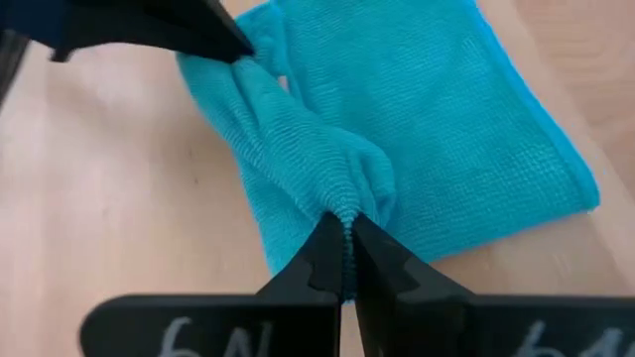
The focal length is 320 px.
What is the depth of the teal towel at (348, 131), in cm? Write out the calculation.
Physical size ~ 12.3 cm
Edge pixels: (239, 167), (519, 75)
Size in pixels = sqrt((519 - 239)**2 + (167 - 75)**2) = 295 px
Depth = focal length * physical size / size in pixels = 320 * 12.3 / 295 = 13.3 cm
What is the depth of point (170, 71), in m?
0.191
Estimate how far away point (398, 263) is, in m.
0.070
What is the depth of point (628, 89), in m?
0.113
